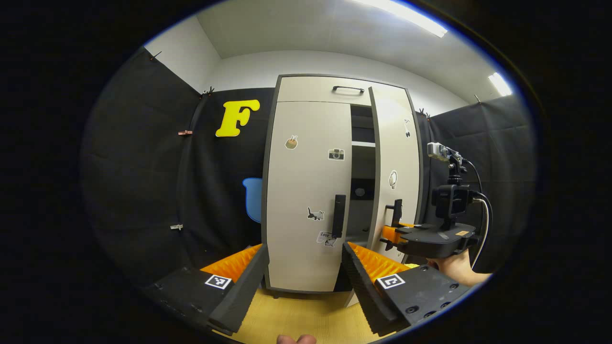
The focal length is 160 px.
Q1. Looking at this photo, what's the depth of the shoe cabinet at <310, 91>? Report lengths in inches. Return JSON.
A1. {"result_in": 18.9}

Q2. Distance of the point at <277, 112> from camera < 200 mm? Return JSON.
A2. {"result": false}

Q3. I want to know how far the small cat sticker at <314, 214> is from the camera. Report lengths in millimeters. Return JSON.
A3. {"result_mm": 458}

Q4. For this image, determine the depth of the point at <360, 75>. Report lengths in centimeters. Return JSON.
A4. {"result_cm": 101.1}

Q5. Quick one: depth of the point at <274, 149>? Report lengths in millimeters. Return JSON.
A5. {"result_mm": 465}

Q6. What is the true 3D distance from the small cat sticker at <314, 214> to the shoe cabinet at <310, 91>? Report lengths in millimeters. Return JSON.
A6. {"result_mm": 480}

